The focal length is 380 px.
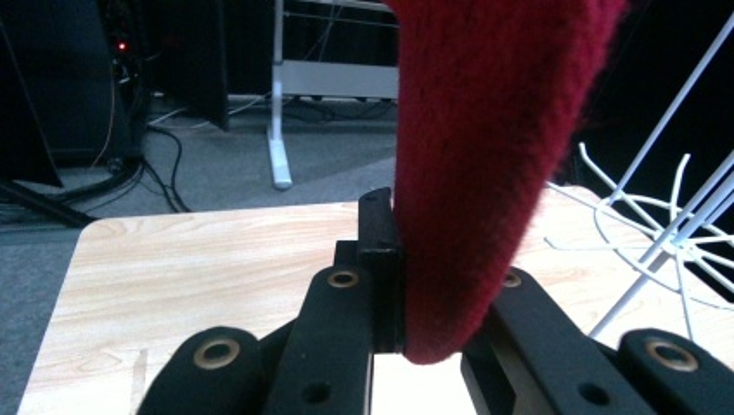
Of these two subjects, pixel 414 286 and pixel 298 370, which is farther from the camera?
pixel 414 286

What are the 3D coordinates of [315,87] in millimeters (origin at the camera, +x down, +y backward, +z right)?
(-515, -1611, -212)

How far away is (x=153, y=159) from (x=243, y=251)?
1243mm

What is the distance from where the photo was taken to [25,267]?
993mm

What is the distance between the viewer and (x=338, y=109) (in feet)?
6.80

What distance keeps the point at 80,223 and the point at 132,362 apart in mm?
1046

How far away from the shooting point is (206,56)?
52.80 inches

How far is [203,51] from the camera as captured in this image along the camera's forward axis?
1344 millimetres

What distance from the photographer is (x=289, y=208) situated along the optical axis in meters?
0.51

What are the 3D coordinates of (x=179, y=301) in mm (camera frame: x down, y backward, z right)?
(94, -370, -185)

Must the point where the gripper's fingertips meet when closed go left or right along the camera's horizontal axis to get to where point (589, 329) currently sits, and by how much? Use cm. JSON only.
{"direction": "right", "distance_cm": 25.0}

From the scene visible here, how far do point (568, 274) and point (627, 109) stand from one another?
52.31 inches

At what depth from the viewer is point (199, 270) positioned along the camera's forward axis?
1.323 feet

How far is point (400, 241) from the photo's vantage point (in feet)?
0.28

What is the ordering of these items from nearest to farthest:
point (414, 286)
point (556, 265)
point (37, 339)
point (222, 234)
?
point (414, 286) → point (222, 234) → point (556, 265) → point (37, 339)

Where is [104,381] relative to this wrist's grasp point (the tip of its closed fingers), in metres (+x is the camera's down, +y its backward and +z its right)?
(0.136, -0.191, -0.223)

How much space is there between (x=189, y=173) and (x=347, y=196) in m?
0.60

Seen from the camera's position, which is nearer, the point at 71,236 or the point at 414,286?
the point at 414,286

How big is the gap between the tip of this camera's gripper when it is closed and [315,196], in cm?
134.0

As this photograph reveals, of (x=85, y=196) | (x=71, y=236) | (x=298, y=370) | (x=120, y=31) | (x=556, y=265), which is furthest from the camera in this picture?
(x=120, y=31)

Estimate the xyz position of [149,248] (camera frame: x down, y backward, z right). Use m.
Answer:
(0.046, -0.415, -0.240)

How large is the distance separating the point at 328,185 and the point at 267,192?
24.0 centimetres

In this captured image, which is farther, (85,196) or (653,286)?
(85,196)

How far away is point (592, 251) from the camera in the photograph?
54.7 centimetres

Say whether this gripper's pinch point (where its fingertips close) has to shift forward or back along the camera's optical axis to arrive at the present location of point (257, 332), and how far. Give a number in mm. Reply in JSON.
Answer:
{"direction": "forward", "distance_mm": 246}

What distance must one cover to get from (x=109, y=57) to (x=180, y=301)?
3.484 ft

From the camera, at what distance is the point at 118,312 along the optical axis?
351mm
